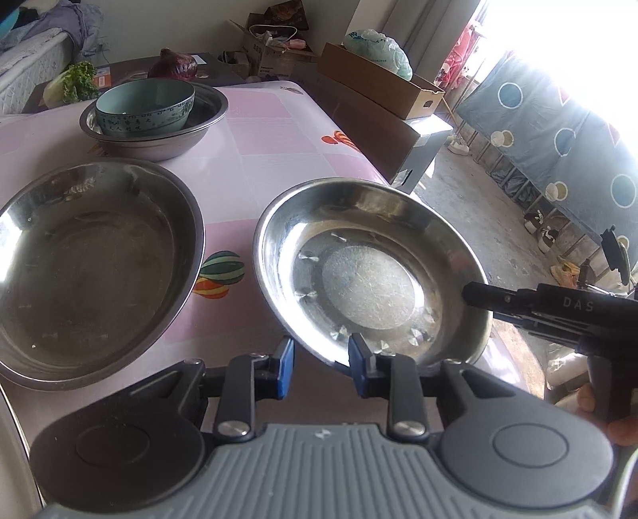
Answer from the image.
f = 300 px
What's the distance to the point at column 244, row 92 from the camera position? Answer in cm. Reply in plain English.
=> 41.2 centimeters, roughly.
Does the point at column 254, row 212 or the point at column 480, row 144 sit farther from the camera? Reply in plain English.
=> My answer is the point at column 480, row 144.
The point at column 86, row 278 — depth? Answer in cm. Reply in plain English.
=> Roughly 16.6 centimeters from the viewpoint.
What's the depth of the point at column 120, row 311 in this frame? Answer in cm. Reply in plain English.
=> The camera is 16.4 centimeters from the point at column 120, row 311.
